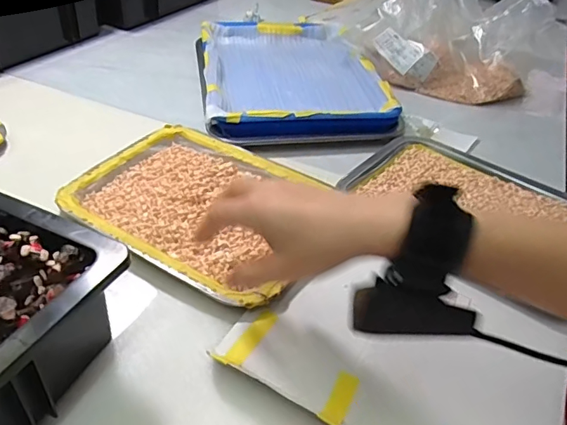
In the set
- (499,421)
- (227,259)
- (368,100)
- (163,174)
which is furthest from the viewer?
(368,100)

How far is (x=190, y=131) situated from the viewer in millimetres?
603

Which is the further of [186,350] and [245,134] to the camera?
[245,134]

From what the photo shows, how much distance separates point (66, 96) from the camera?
0.702m

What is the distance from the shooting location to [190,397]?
1.160 feet

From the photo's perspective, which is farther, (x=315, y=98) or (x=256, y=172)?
(x=315, y=98)

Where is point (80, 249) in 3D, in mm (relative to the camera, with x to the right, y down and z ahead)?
(-141, 26, 343)

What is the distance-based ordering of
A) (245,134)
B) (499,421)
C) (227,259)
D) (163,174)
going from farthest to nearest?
(245,134) → (163,174) → (227,259) → (499,421)

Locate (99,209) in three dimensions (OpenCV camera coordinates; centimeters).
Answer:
(-18.6, -0.4, 49.8)

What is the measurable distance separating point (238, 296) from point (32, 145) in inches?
14.83

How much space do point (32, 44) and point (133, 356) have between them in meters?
0.608

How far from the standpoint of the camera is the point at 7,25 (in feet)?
2.359

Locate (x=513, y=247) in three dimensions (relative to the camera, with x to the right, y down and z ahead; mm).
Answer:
(121, 18, 260)

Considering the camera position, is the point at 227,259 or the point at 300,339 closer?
the point at 300,339

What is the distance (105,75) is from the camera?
29.65 inches

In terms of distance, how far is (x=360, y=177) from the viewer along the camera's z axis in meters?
0.572

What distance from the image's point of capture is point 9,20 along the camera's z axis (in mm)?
721

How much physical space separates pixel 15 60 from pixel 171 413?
63.9 centimetres

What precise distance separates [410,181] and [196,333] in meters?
0.311

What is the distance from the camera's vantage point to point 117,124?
66.0 centimetres

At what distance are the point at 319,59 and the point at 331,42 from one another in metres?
0.072

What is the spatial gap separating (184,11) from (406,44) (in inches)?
19.10

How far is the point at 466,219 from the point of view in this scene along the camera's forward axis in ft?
0.885
